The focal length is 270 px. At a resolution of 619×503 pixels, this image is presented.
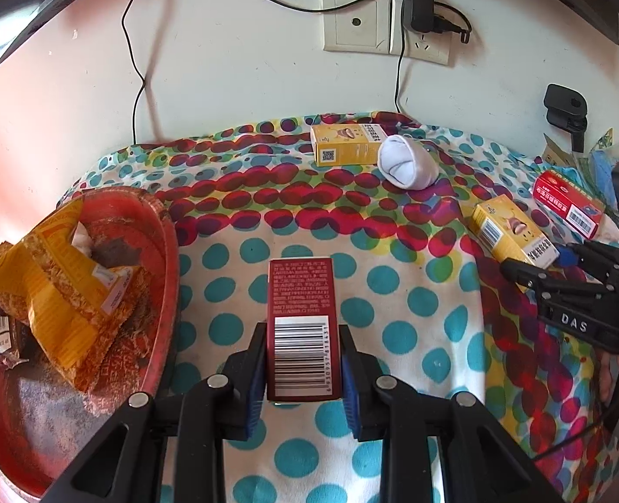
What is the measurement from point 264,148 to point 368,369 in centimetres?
29.3

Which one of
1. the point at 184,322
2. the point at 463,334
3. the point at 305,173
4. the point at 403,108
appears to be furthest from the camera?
the point at 403,108

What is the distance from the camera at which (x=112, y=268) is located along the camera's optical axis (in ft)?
0.525

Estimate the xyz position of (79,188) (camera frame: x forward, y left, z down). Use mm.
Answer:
(289, 354, -101)

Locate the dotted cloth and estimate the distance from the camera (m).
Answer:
(392, 307), 0.178 m

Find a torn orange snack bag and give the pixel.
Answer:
[59,289]

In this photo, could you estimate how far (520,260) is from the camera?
6.81 inches

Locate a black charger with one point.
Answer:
[418, 1]

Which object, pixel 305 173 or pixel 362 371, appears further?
pixel 305 173

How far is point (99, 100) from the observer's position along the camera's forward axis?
279 mm

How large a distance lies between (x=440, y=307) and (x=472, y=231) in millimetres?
96

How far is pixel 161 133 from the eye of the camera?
34.9 centimetres

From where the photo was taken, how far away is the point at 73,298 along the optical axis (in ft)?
0.375

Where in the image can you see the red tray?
[162,272]

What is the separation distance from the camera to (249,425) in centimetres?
6.2

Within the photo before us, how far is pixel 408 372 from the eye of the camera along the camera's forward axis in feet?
0.478

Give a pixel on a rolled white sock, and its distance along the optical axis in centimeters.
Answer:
(407, 163), 23.8 centimeters

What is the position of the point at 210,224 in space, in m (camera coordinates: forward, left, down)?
(0.230, 0.090, -0.025)

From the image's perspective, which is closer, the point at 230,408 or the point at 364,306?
the point at 230,408

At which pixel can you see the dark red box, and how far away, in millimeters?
[304,329], 98 millimeters

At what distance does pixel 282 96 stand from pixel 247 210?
0.191 metres

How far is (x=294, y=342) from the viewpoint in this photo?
9.5cm

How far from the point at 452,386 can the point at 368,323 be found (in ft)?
0.236
